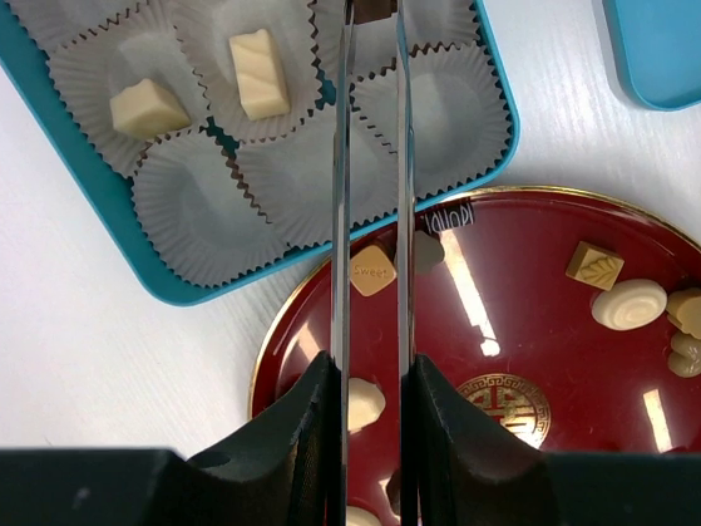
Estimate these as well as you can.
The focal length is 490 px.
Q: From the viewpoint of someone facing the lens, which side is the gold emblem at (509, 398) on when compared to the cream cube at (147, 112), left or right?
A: Left
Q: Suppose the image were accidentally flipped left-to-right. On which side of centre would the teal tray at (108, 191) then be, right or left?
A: Right
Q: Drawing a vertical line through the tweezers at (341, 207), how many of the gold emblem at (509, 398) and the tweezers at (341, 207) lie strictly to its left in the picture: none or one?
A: None
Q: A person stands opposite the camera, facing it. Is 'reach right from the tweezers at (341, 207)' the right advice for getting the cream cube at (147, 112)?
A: Yes
